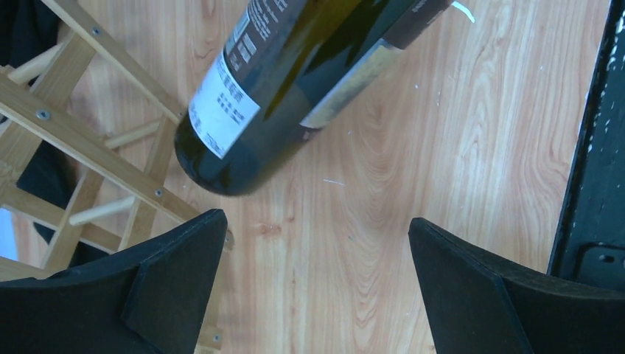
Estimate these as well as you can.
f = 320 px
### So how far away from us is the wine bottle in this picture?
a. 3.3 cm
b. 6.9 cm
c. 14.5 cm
c. 14.5 cm

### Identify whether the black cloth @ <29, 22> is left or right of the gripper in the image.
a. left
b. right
a. left

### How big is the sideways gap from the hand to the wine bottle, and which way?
left: 0.4 cm

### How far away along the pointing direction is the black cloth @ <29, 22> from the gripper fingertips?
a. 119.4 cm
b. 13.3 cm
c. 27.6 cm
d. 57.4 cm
c. 27.6 cm

